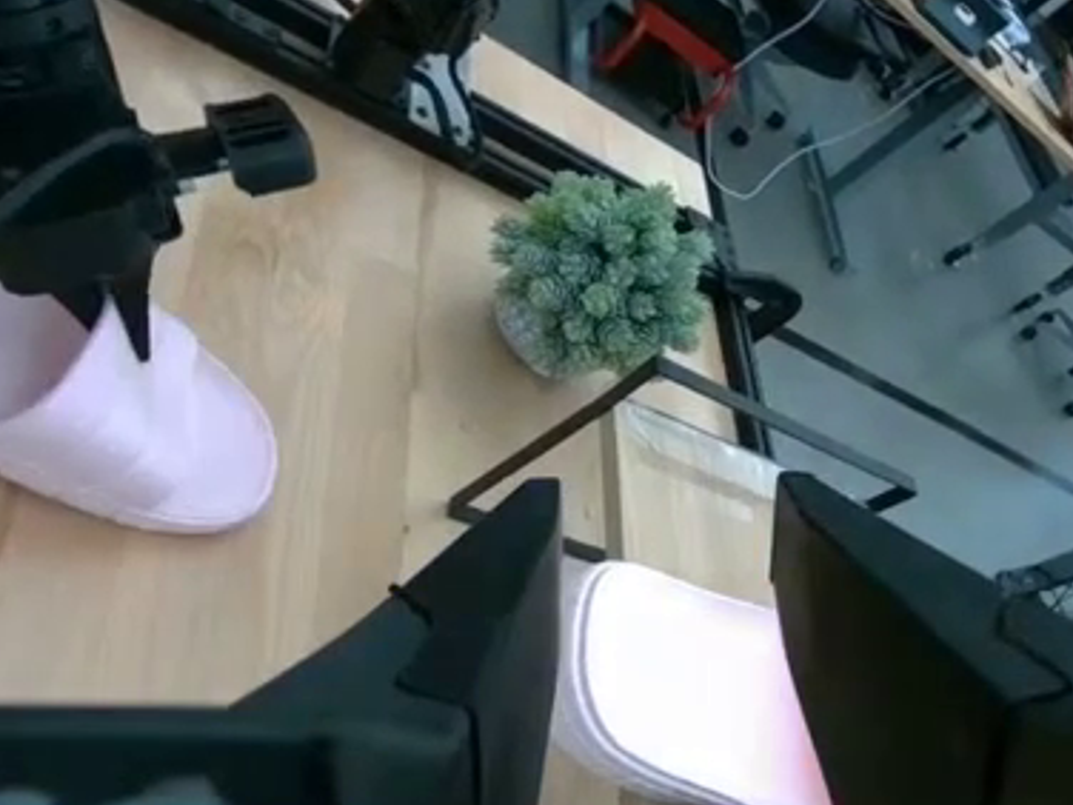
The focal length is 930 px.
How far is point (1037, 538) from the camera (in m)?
3.095
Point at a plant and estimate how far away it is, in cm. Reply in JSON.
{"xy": [597, 266], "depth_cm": 55.1}
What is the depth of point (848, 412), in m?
2.713
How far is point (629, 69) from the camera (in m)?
2.620
